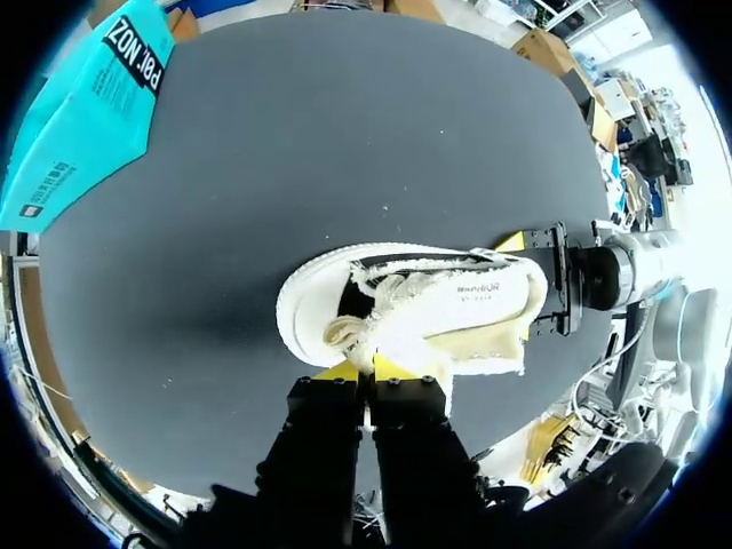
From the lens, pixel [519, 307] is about 22 cm away.
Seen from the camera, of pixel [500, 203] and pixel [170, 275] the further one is pixel [500, 203].
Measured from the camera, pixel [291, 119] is 20 cm away.
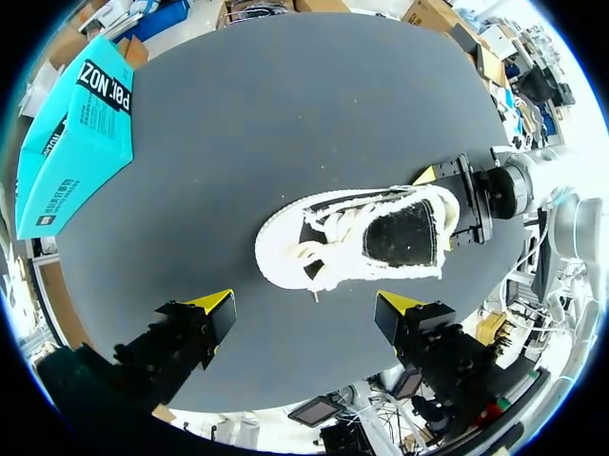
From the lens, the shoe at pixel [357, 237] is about 16 cm away.
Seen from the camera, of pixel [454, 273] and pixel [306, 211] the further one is pixel [454, 273].
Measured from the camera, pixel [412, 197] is 15 cm away.
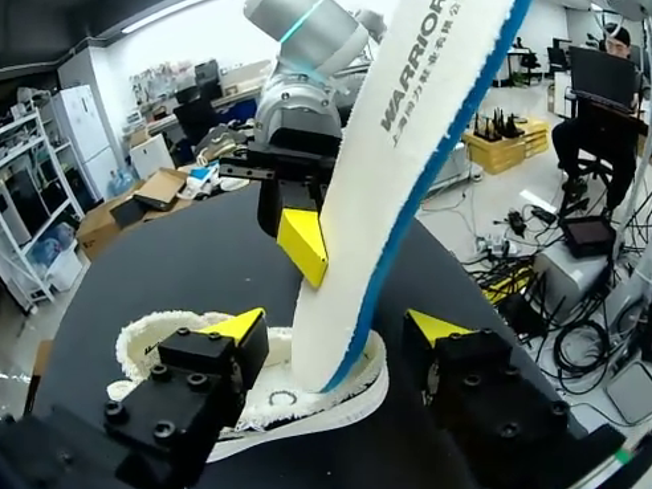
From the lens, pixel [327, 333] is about 12 cm away.
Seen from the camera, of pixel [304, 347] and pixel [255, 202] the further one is pixel [255, 202].
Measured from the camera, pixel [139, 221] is 117 cm away.
